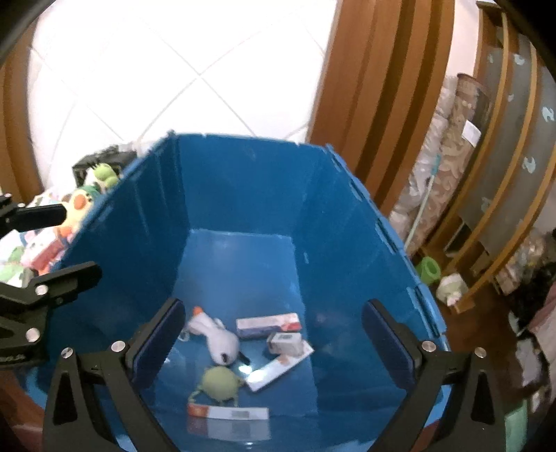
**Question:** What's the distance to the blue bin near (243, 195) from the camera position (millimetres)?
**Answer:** I'd estimate 575 millimetres.

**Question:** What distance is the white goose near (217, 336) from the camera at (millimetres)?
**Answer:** I'd estimate 360 millimetres.

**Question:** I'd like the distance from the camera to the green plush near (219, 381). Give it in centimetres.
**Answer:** Approximately 30.2 centimetres.

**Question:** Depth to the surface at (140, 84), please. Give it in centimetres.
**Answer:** It's about 55.0 centimetres away.

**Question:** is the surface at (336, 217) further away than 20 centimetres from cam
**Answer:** yes

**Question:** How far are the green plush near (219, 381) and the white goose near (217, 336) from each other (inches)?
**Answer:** Just about 3.5 inches.

